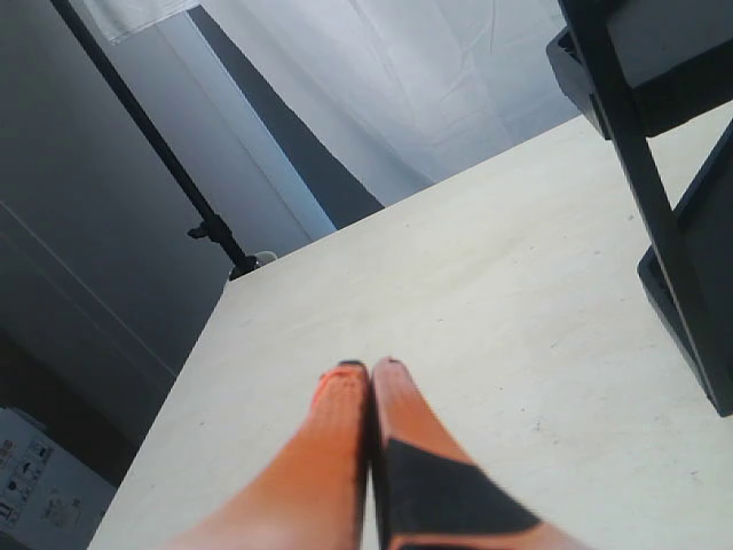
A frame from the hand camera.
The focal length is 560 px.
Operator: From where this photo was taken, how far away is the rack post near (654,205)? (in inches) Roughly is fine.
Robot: 10 in.
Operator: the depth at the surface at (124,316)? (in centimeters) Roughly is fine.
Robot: 132 cm.
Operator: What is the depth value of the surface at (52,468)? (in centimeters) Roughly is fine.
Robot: 113 cm.
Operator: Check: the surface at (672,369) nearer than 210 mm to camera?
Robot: Nope.
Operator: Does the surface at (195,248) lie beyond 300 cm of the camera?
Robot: Nope.
